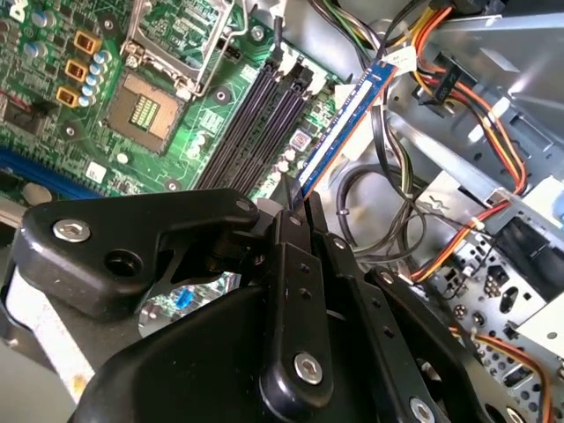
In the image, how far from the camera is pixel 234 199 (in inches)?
4.46

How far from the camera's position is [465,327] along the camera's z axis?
0.835 feet

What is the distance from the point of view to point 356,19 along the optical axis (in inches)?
7.83

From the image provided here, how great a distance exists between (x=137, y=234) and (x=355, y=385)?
2.24 inches

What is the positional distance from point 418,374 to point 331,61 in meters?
0.199

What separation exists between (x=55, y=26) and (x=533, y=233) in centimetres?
32.6

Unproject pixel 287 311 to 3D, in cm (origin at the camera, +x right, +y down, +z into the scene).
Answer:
(0.1, 2.1, 7.4)

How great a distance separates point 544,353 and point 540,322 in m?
0.111

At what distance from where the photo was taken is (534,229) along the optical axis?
227mm

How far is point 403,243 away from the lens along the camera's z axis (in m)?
0.247

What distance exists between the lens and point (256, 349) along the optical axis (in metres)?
0.070

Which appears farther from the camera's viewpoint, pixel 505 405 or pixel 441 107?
pixel 441 107

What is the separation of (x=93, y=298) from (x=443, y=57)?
221 mm

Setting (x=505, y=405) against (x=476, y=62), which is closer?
(x=505, y=405)

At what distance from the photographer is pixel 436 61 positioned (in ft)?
0.674

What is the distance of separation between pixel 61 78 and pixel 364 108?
19.4 centimetres

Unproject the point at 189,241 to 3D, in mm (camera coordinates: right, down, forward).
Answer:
(-25, 8, 93)

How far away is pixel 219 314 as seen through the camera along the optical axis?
0.074 metres

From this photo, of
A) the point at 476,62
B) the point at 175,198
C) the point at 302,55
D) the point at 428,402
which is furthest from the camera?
the point at 302,55

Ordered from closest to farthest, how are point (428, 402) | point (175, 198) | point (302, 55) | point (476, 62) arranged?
point (428, 402)
point (175, 198)
point (476, 62)
point (302, 55)

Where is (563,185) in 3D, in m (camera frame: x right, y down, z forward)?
(0.080, -0.007, 0.097)

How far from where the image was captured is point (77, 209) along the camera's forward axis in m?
0.075

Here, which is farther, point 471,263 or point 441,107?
point 471,263
